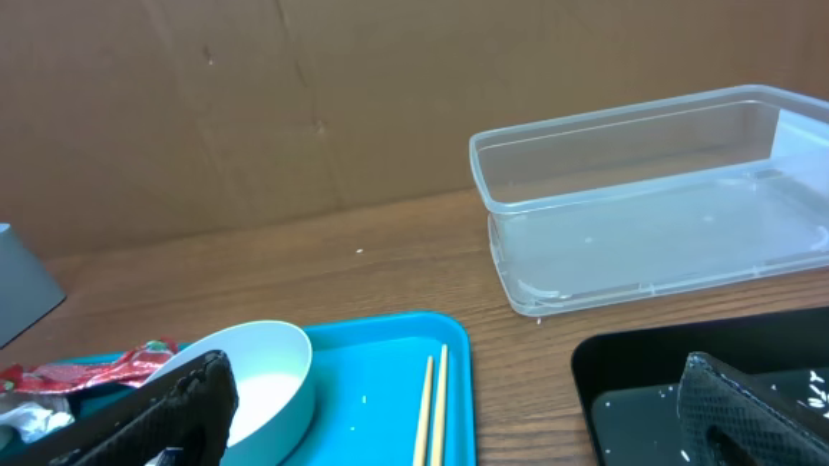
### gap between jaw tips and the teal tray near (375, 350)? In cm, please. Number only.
29.6

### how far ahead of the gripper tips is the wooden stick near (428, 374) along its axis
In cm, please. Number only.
18.1

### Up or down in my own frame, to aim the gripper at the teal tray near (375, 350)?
down

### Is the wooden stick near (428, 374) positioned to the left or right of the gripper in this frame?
left

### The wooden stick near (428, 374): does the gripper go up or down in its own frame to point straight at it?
down

